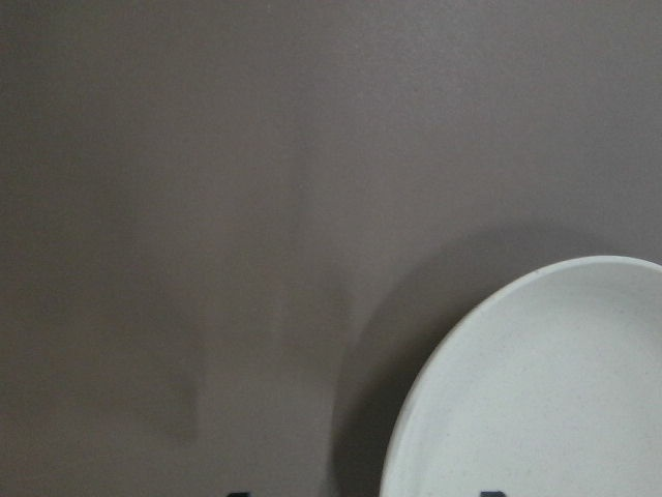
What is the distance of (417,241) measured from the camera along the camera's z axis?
0.204m

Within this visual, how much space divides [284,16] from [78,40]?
77mm

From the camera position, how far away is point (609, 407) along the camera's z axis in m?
0.221

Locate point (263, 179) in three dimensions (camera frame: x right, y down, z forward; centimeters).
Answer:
(-2.7, -2.8, 18.8)

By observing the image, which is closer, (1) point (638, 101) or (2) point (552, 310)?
(2) point (552, 310)

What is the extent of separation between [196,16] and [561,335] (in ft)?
0.661

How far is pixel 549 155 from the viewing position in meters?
0.223

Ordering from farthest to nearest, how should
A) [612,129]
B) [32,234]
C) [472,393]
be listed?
[612,129]
[472,393]
[32,234]

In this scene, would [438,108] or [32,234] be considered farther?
[438,108]

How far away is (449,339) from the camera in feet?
0.579

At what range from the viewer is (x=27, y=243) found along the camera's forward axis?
0.545 ft

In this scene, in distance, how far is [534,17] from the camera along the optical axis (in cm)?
22.3

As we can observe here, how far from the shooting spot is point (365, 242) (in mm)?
198

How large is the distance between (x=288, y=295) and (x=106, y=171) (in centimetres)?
8.1

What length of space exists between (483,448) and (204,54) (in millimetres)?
195

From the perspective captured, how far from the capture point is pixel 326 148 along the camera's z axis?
0.195m

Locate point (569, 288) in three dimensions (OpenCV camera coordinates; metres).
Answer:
(0.100, 0.016, 0.203)

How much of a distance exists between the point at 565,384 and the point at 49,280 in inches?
8.44

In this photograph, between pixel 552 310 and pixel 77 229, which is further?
pixel 552 310

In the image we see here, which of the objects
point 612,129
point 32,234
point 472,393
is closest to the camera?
point 32,234

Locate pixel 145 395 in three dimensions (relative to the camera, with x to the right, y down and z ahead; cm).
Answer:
(-6.8, 5.2, 17.5)

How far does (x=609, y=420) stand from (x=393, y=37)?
7.79 inches

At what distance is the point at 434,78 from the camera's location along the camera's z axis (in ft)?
0.685
